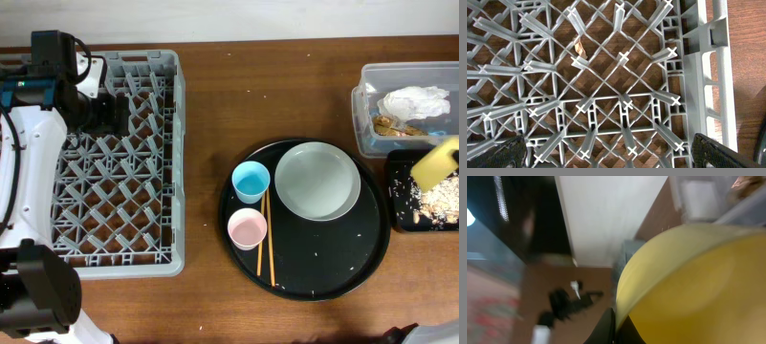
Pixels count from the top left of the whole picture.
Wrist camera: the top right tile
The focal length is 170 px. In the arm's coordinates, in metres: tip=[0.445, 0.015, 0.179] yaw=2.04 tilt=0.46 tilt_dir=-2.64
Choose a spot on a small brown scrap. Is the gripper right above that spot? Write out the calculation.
Small brown scrap: pixel (579, 48)
Spot straight below the gripper: (611, 105)
Gap right in the picture ≈ -0.052 m
Gap up in the picture ≈ 0.092 m
Picture right, in the arm's axes = (cos(yaw), sin(yaw)) = (cos(2.04), sin(2.04)) = (-0.452, 0.892)
Picture up, in the arm's axes = (-sin(yaw), cos(yaw)) = (-0.892, -0.452)
Move = gap right · picture right + gap up · picture up = -0.052 · (-0.452, 0.892) + 0.092 · (-0.892, -0.452) = (-0.059, -0.088) m
Target = tip + move = (0.445, 0.015) + (-0.059, -0.088) = (0.386, -0.073) m
Length of the move = √((-0.059)² + (-0.088)²) = 0.106 m
Lined up (within 0.02 m)? 0.106 ≥ 0.02, so no
